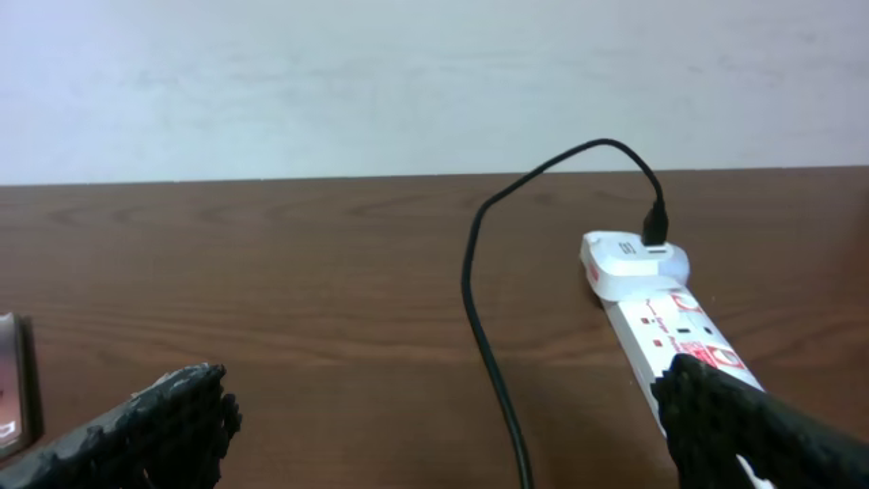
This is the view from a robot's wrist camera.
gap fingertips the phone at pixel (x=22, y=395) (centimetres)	36.0
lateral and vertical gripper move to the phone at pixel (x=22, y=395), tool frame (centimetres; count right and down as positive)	-28.5, 15.3
